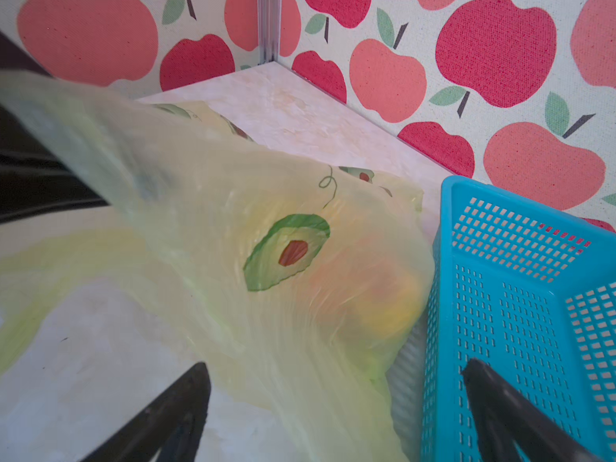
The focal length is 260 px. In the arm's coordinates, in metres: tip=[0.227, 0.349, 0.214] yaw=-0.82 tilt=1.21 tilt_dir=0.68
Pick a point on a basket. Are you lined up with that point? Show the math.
Basket: at (550, 301)
Going straight down, the gripper lands at: (297, 443)
Gap right in the picture ≈ 0.360 m
Gap up in the picture ≈ 0.166 m
Picture right, in the arm's axes = (cos(yaw), sin(yaw)) = (cos(-0.82), sin(-0.82)) = (0.682, -0.731)
Picture up, in the arm's axes = (-sin(yaw), cos(yaw)) = (0.731, 0.682)
Move = gap right × picture right + gap up × picture up = 0.360 × (0.682, -0.731) + 0.166 × (0.731, 0.682) = (0.367, -0.150) m
New position = tip + move = (0.227, 0.349) + (0.367, -0.150) = (0.594, 0.199) m
Distance to move = √(0.367² + (-0.150)²) = 0.396 m
Lined up (within 0.02 m)? 0.396 ≥ 0.02, so no
